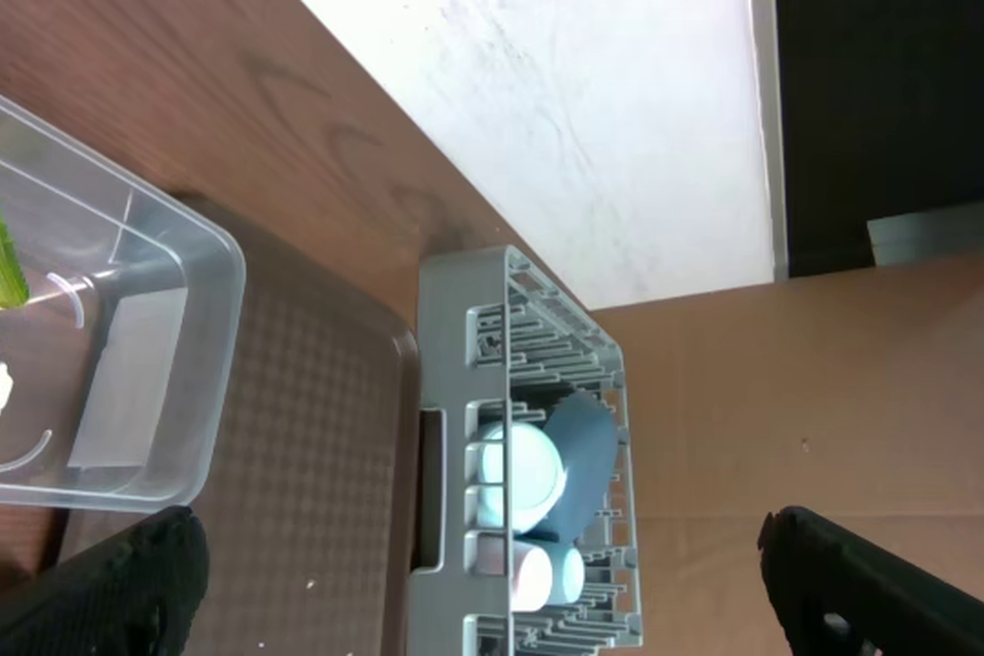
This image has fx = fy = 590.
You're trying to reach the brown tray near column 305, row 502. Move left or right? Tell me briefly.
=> My answer: left.
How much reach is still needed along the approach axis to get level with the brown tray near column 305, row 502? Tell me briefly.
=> I'd say 26.8 cm.
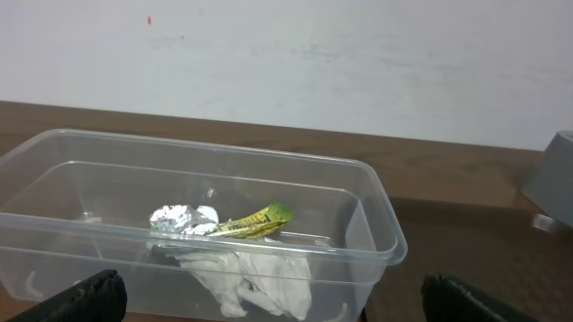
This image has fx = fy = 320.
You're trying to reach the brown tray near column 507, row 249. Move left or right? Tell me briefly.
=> My answer: right.
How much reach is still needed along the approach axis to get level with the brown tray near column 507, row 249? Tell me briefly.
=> I'd say 22.3 cm.
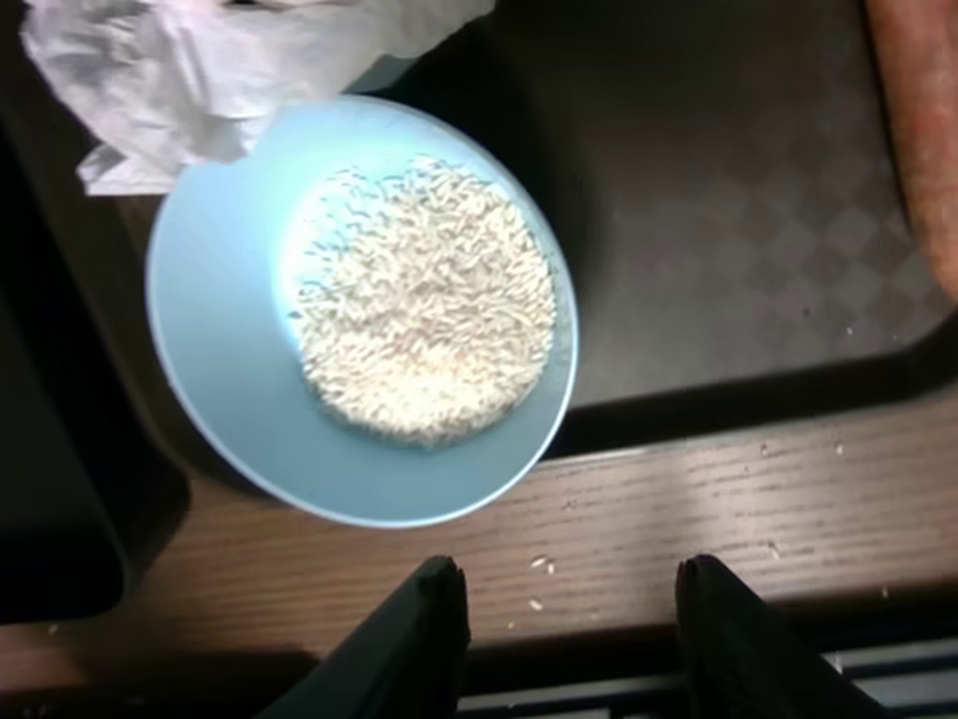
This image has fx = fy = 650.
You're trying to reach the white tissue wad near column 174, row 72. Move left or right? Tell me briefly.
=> My answer: left.
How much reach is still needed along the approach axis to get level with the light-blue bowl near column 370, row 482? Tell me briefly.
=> I'd say 9.5 cm.
